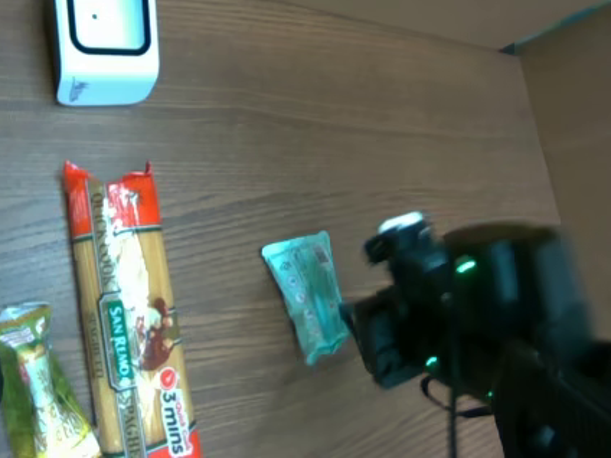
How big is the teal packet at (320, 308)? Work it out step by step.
True size ≈ 13.6 cm
Edge pixels: (292, 239), (337, 348)
Size in the image = √((337 − 292)² + (348 − 239)²) = 118 px
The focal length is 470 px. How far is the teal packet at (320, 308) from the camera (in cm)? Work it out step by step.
Distance = focal length × true size ÷ size in the image = 470 × 13.6 ÷ 118 = 54.2 cm
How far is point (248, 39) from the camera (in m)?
0.578
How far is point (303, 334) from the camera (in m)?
0.521
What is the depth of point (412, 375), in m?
0.386
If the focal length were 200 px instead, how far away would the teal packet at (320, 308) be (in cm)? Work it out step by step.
Distance = focal length × true size ÷ size in the image = 200 × 13.6 ÷ 118 = 23.1 cm
